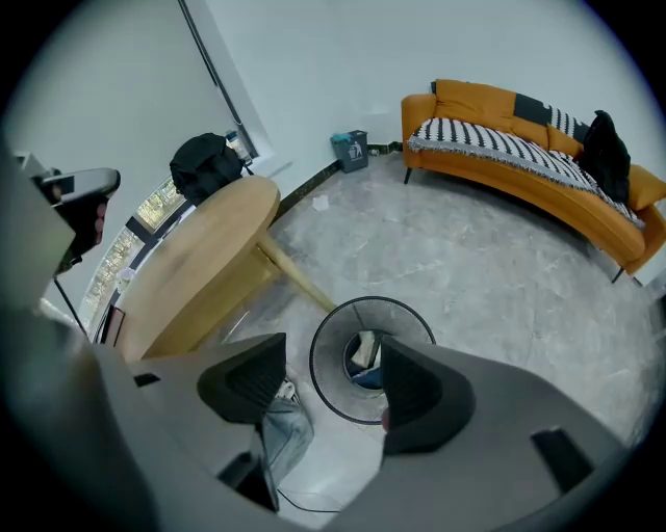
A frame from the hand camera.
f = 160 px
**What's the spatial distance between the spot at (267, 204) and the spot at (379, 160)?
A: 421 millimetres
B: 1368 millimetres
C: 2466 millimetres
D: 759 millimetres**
B

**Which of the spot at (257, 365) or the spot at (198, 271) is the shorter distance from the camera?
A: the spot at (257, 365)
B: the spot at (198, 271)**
A

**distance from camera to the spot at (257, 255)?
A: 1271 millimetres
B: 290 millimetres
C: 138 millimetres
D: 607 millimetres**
B

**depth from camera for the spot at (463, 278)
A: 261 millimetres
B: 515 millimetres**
B

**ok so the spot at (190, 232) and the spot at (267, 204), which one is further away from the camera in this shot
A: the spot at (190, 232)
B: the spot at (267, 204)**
A

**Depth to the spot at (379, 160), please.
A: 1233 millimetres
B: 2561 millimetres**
A

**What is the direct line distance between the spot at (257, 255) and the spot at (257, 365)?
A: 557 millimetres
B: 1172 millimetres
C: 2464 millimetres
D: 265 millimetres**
D

